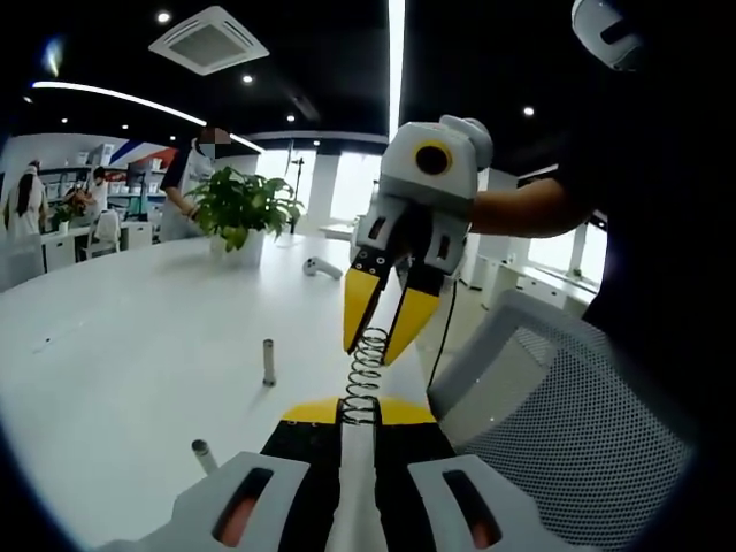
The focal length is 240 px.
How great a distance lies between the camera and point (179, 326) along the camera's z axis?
316 millimetres

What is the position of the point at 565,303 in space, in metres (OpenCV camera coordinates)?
(1.920, 0.172, 1.733)

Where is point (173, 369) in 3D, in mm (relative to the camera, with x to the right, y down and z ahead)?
(-237, 105, 220)

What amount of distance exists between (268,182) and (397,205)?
0.656 metres

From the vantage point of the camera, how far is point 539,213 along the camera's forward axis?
26.6 centimetres

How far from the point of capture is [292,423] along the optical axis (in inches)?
3.13

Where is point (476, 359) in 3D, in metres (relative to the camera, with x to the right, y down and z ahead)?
(0.134, 0.089, 0.259)

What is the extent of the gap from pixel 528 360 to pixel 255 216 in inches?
29.30

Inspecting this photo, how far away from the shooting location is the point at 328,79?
8.948 feet

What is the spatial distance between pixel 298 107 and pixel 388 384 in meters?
4.826

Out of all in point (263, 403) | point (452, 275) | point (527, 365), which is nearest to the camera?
point (452, 275)

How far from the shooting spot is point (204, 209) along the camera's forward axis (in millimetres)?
643

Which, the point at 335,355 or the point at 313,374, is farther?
the point at 335,355

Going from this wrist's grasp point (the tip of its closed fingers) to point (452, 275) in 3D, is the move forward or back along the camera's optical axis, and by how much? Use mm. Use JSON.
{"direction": "forward", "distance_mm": 34}

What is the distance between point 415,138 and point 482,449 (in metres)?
0.281

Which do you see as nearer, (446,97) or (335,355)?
(335,355)

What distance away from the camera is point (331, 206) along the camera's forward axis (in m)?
5.030

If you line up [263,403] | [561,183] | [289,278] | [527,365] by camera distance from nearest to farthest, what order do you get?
[527,365], [263,403], [561,183], [289,278]

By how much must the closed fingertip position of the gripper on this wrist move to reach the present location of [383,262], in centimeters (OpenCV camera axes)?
(0.9, -7.2, 3.6)

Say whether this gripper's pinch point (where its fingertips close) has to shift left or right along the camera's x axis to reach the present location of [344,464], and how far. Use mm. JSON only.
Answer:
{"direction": "left", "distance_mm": 20}

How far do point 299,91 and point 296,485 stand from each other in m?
4.511

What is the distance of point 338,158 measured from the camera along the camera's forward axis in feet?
15.860

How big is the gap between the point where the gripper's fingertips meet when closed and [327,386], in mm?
174

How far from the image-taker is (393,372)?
32.1 cm

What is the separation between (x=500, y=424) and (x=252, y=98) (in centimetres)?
501.5

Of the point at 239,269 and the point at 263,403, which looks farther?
the point at 239,269

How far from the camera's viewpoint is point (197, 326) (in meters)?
0.332
